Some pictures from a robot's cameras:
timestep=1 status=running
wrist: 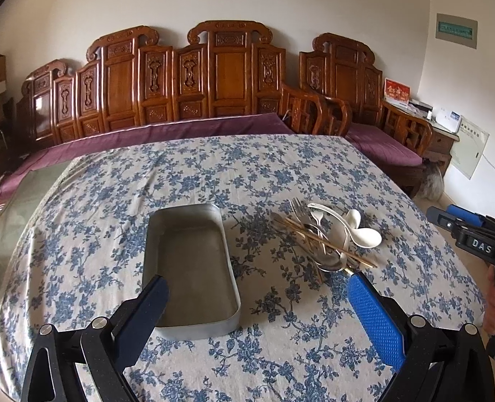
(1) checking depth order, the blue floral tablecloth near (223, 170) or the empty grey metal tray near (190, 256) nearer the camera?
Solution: the empty grey metal tray
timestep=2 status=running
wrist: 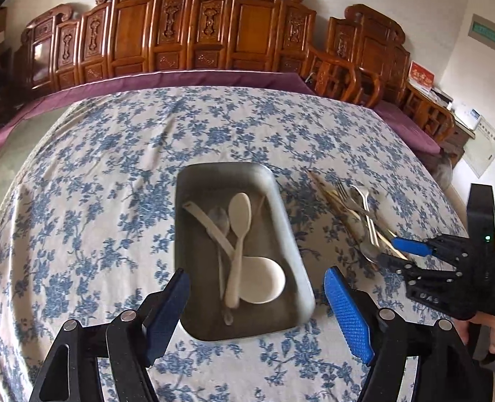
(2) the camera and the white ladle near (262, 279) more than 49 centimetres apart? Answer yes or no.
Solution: no
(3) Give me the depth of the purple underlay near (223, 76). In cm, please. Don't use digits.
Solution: ninety-eight centimetres
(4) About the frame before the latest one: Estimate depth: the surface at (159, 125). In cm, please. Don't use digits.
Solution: one hundred nineteen centimetres
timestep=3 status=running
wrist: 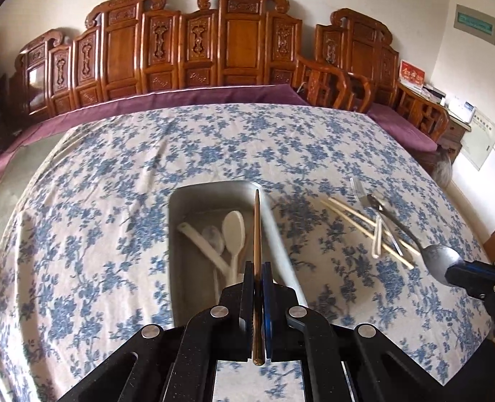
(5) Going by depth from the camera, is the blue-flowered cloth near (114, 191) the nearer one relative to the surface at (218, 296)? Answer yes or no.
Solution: no
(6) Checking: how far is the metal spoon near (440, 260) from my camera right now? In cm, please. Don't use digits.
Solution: twenty-eight centimetres
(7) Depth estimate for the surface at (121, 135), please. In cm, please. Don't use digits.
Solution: forty-nine centimetres
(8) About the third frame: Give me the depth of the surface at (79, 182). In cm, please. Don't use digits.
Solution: thirty-six centimetres
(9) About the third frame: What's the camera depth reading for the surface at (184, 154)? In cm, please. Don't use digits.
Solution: forty-three centimetres
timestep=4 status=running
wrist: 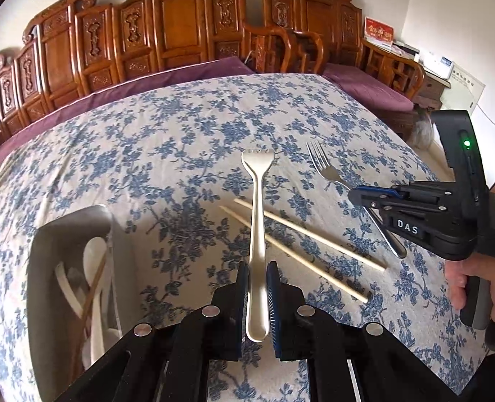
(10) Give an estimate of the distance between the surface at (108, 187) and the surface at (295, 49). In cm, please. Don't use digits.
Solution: sixty-seven centimetres
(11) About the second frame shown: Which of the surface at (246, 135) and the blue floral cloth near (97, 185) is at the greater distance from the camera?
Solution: the surface at (246, 135)
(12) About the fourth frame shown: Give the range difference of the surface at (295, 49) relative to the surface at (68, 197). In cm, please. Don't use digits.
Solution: thirty-two centimetres
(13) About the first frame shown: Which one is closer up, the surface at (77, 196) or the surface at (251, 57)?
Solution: the surface at (77, 196)
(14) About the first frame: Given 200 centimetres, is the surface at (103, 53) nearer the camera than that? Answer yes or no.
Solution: yes
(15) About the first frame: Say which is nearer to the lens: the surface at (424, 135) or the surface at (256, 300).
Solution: the surface at (256, 300)
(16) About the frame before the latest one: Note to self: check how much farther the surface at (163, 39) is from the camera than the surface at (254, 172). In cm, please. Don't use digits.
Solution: fifty-three centimetres
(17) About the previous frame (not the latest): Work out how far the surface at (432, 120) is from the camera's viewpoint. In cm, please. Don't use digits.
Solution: ninety-seven centimetres
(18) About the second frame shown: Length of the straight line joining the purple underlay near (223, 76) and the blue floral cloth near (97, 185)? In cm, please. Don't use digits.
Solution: ninety centimetres
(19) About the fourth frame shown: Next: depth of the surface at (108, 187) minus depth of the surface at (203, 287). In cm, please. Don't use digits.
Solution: eight centimetres
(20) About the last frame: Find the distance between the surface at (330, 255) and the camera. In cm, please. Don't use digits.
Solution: twenty-two centimetres
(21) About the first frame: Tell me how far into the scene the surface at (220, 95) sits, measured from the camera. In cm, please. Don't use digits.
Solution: one hundred twenty-five centimetres
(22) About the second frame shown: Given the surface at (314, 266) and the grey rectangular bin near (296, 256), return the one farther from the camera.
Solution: the surface at (314, 266)
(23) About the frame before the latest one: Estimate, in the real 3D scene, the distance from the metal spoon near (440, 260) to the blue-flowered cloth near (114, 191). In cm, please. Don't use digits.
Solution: sixty-one centimetres
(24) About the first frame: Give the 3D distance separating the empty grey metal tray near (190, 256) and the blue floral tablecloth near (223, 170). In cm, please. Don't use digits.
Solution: twenty-eight centimetres
